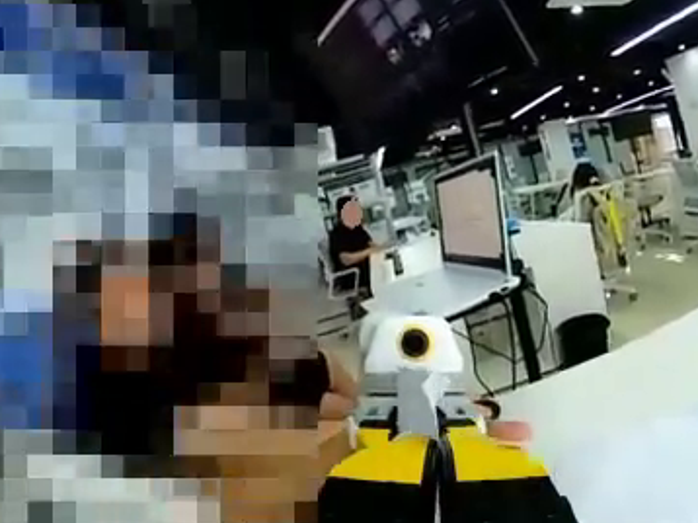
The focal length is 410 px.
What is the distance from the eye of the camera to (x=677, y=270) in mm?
2529

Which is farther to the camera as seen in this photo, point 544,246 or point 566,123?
point 566,123

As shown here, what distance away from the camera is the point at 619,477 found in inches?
12.70

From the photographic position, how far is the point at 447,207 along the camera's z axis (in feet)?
3.150

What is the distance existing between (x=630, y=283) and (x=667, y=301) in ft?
1.998

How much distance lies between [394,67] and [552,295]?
160.6 cm

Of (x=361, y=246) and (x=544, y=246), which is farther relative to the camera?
(x=361, y=246)

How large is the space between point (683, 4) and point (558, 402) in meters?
4.973

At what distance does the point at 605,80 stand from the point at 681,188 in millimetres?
2252

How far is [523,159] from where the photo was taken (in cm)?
445.9

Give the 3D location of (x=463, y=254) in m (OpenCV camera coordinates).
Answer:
(0.259, -0.015, 0.909)

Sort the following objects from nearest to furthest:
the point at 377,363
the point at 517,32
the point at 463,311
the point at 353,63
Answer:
the point at 377,363
the point at 517,32
the point at 463,311
the point at 353,63

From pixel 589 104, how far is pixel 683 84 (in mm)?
1550

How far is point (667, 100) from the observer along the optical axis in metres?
4.028

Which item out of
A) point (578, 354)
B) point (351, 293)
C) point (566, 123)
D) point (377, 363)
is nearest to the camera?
point (377, 363)

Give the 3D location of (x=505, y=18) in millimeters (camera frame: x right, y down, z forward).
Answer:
(239, -404, 553)

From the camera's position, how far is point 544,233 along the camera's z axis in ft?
6.594

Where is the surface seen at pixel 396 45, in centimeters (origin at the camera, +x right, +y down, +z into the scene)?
(8.3, -45.3, 77.6)

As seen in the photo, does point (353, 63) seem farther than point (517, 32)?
Yes

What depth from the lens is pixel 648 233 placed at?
12.051ft

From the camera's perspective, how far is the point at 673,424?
1.142ft

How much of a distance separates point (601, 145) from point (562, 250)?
337.4 cm

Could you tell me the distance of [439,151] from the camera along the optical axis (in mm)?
4425
